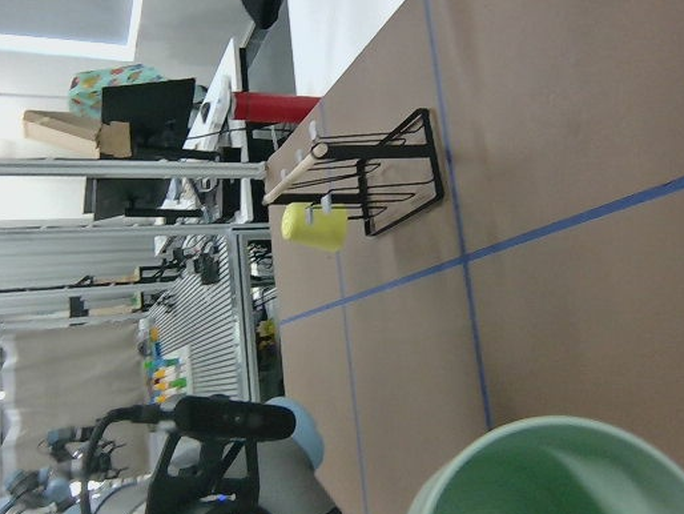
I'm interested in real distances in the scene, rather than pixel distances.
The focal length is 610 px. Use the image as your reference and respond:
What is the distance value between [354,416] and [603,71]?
0.765m

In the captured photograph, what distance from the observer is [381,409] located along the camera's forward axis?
1.034 metres

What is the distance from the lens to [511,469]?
8.40 inches

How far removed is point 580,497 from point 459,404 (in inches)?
24.78

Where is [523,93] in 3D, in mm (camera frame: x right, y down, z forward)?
(201, -181, 670)

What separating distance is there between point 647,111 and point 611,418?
0.948 ft

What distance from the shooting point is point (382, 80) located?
0.974 m

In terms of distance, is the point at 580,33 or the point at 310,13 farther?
the point at 310,13

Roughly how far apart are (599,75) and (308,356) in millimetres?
925

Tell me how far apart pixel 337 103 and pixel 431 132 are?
1.122 feet

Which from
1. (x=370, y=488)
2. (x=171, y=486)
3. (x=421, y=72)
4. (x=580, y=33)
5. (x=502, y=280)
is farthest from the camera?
(x=370, y=488)

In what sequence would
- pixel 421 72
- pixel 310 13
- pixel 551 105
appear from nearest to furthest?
pixel 551 105, pixel 421 72, pixel 310 13

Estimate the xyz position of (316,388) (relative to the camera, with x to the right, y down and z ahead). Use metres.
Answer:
(-0.054, 0.275, 1.306)

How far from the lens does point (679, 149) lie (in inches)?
19.75

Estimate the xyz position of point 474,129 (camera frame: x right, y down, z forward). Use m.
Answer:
(0.165, -0.158, 0.755)

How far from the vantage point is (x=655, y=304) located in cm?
53.3

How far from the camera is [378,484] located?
1.053m

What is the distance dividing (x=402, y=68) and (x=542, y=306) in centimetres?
43.9

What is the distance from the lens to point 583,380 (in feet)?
2.023

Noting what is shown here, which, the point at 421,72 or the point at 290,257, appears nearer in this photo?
the point at 421,72

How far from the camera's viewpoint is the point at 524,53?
66.4 centimetres

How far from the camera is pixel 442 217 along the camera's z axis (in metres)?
0.832

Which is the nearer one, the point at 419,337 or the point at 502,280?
the point at 502,280
